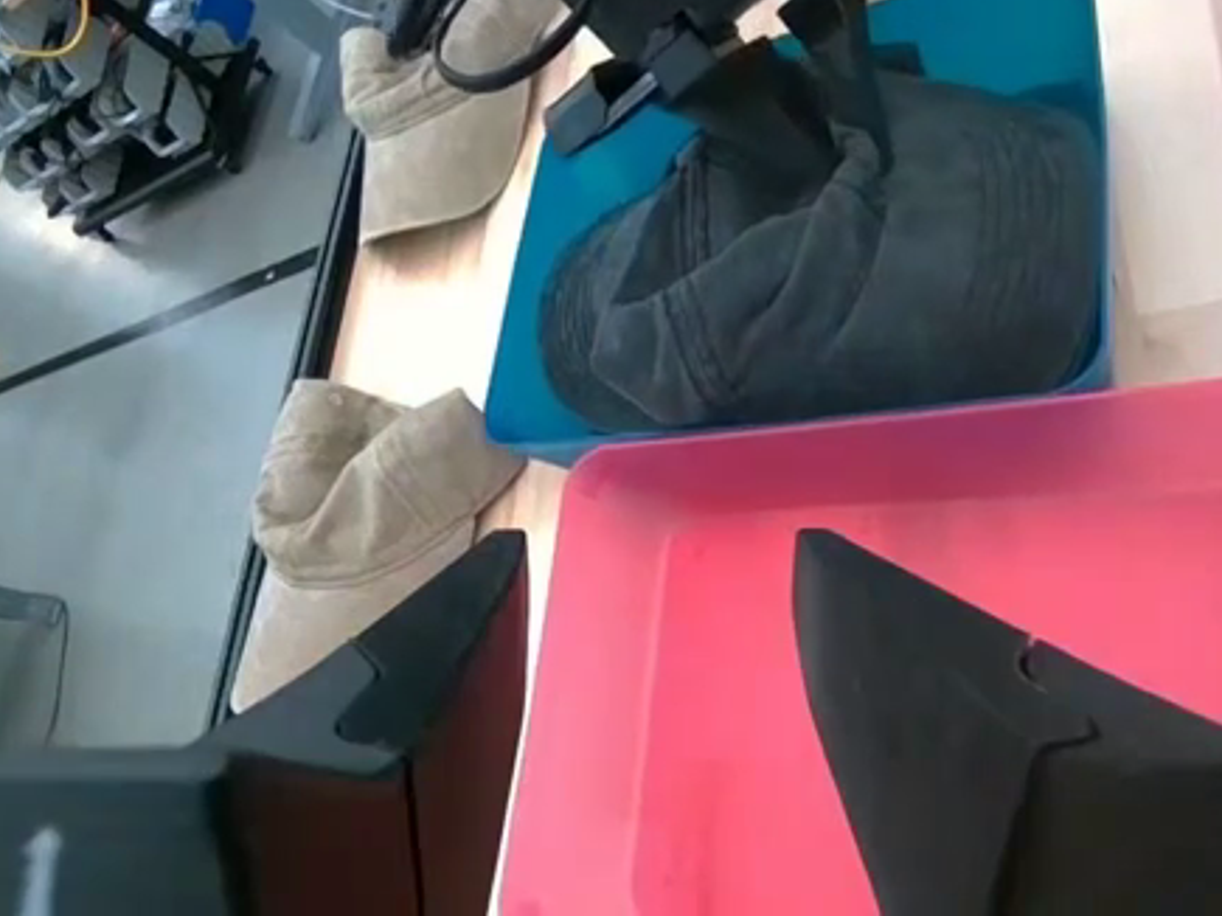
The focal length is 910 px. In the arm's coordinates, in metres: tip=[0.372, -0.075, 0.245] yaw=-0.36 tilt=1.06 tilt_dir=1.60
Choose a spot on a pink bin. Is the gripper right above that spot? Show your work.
Pink bin: at (942, 552)
Spot straight below the gripper: (1078, 852)
Gap right in the picture ≈ -0.017 m
Gap up in the picture ≈ 0.106 m
Picture right, in the arm's axes = (cos(yaw), sin(yaw)) = (cos(-0.36), sin(-0.36)) = (0.936, -0.352)
Picture up, in the arm's axes = (-sin(yaw), cos(yaw)) = (0.352, 0.936)
Move = gap right × picture right + gap up × picture up = -0.017 × (0.936, -0.352) + 0.106 × (0.352, 0.936) = (0.021, 0.105) m
Goal = tip + move = (0.372, -0.075) + (0.021, 0.105) = (0.393, 0.030) m
Distance to move = √(0.021² + 0.105²) = 0.107 m
Lined up (within 0.02 m)? 0.107 ≥ 0.02, so no
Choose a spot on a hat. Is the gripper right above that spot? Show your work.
Hat: at (858, 243)
Spot straight below the gripper: (1078, 852)
Gap right in the picture ≈ 0.000 m
Gap up in the picture ≈ 0.175 m
Picture right, in the arm's axes = (cos(yaw), sin(yaw)) = (cos(-0.36), sin(-0.36)) = (0.936, -0.352)
Picture up, in the arm's axes = (-sin(yaw), cos(yaw)) = (0.352, 0.936)
Move = gap right × picture right + gap up × picture up = 0.000 × (0.936, -0.352) + 0.175 × (0.352, 0.936) = (0.062, 0.164) m
Goal = tip + move = (0.372, -0.075) + (0.062, 0.164) = (0.434, 0.089) m
Distance to move = √(0.062² + 0.164²) = 0.175 m
Lined up (within 0.02 m)? 0.175 ≥ 0.02, so no
